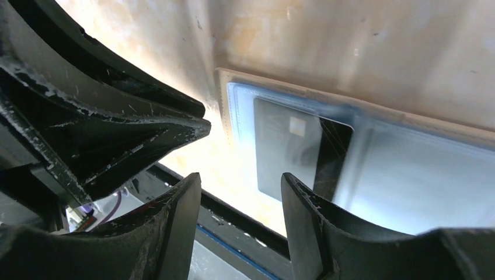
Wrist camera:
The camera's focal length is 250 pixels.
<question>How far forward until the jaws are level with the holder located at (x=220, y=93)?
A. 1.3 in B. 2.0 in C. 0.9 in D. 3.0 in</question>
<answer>B</answer>
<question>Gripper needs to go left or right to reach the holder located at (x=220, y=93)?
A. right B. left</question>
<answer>B</answer>
